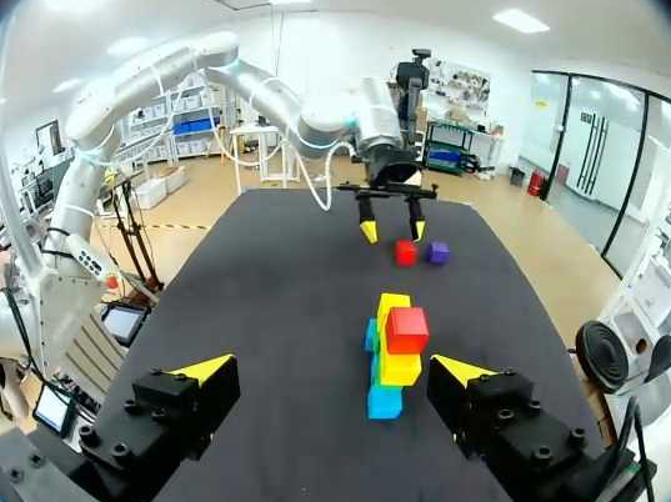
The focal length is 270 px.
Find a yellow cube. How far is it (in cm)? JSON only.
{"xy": [400, 370], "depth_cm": 20.8}
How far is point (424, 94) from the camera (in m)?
3.560
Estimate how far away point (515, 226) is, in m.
2.424
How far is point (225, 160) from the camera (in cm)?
361.3
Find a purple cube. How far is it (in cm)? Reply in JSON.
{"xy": [439, 250], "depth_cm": 46.8}
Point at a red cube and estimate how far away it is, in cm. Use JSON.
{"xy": [405, 326], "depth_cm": 20.6}
